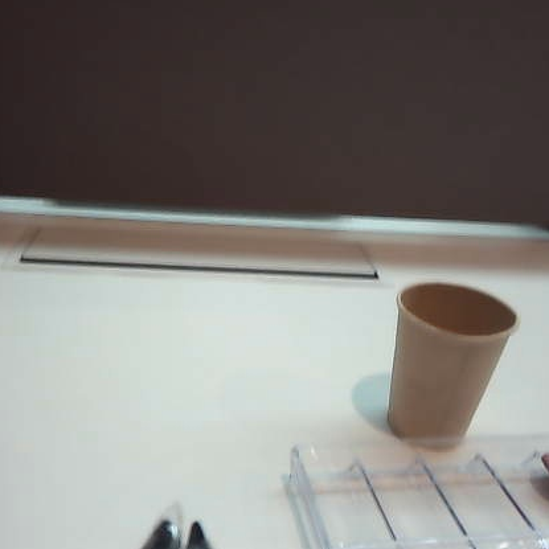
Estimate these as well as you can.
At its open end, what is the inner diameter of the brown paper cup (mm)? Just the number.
70

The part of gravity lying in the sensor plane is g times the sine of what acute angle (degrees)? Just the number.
65

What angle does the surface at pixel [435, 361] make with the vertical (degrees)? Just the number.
9

